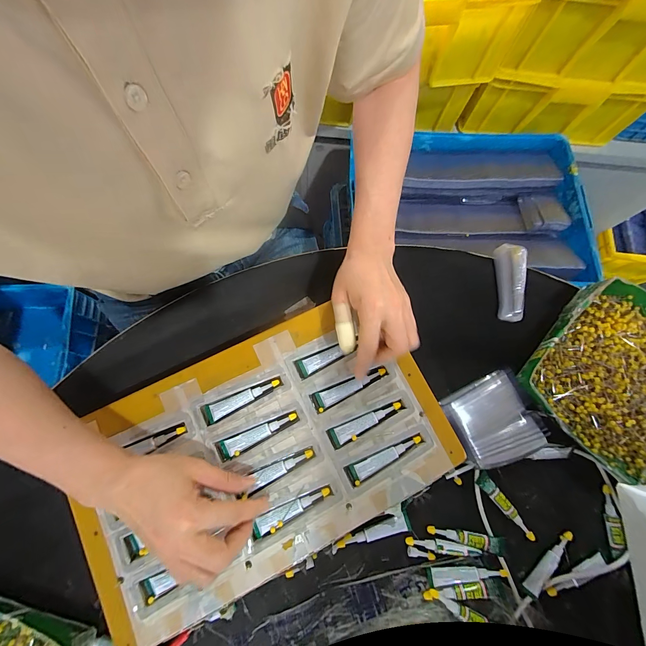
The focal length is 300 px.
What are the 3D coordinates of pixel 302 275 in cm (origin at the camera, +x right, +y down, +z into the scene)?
(-2.8, -6.5, 41.4)

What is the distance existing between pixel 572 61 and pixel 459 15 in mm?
287

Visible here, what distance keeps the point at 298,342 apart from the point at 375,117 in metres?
0.25

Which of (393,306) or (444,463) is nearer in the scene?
(393,306)

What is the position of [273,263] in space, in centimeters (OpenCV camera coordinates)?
(-6.9, -8.3, 42.2)

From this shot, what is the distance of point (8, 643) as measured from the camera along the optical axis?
0.30 meters

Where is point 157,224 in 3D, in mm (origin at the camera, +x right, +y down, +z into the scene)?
(-128, -76, 232)

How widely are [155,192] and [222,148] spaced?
2.13 inches

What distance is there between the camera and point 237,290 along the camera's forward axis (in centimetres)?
40.3

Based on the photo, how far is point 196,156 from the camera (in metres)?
0.20

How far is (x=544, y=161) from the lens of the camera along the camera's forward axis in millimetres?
681

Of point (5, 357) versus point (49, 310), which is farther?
point (49, 310)

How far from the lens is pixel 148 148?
0.567 ft

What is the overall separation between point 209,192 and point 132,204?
2.06 inches

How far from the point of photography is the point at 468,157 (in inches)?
27.87

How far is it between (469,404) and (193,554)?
31.7 cm

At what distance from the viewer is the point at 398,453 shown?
0.33m

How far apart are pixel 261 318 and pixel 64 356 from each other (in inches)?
17.09

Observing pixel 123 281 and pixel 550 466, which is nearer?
pixel 123 281

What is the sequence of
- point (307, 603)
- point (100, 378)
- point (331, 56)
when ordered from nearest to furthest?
point (331, 56), point (307, 603), point (100, 378)

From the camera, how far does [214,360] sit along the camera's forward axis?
1.114 ft

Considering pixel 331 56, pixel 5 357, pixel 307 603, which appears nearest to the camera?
pixel 331 56

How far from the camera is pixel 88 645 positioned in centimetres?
29.7
